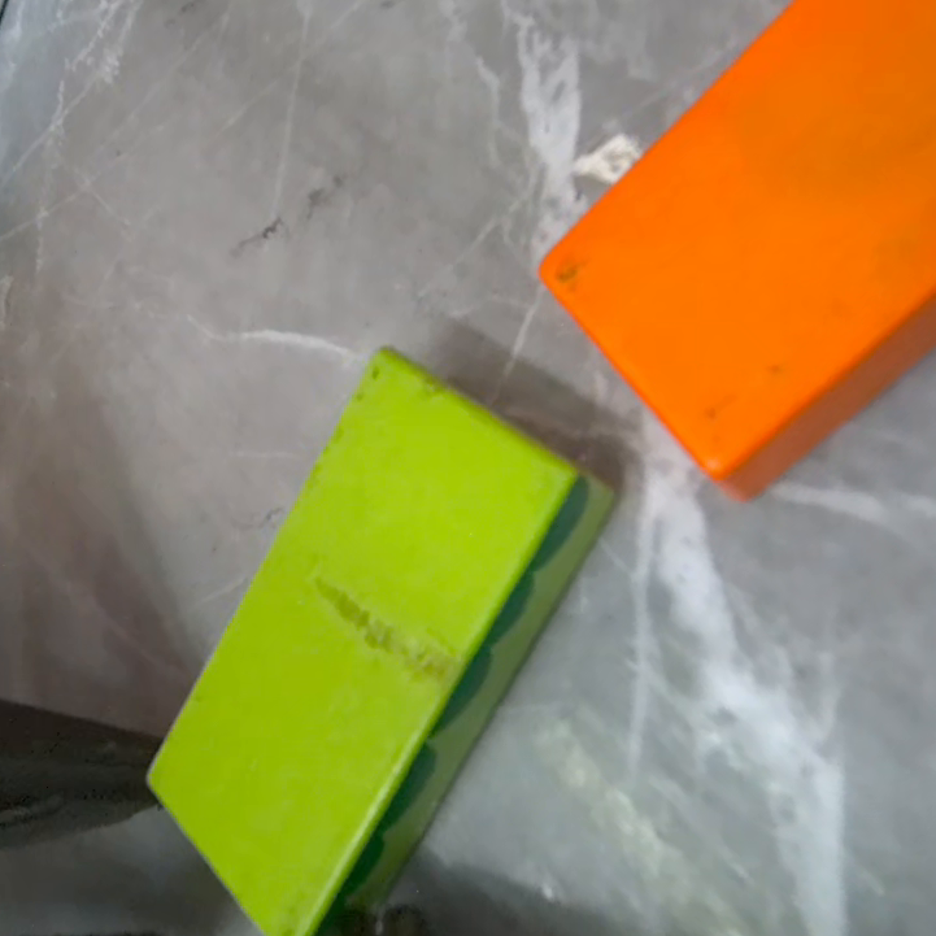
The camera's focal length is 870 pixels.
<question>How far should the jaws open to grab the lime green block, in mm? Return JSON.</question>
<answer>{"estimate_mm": 30}</answer>
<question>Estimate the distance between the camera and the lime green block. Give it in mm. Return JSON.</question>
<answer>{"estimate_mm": 91}</answer>
